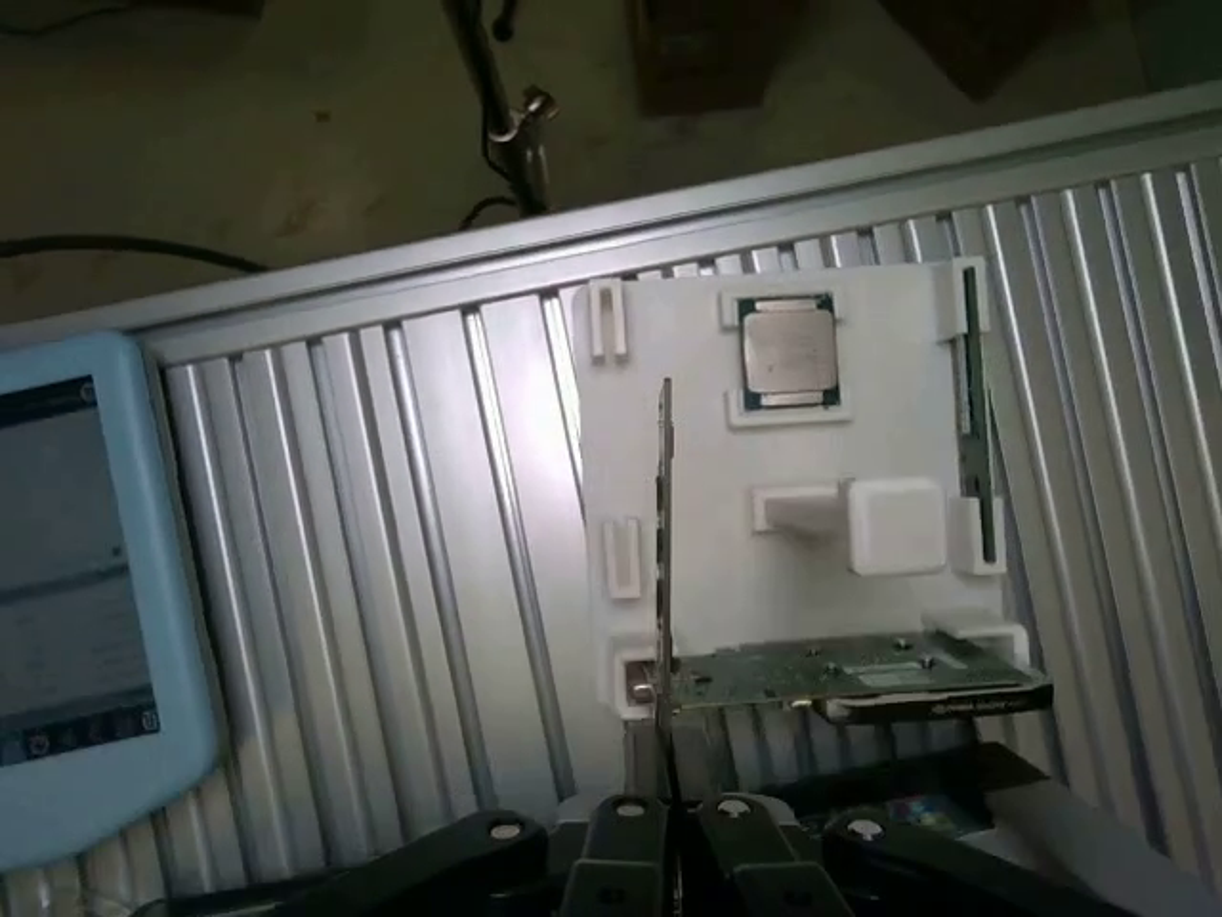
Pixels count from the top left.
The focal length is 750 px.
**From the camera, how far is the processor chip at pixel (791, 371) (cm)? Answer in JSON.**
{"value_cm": 35.1}

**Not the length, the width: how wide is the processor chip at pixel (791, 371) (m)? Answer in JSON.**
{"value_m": 0.043}

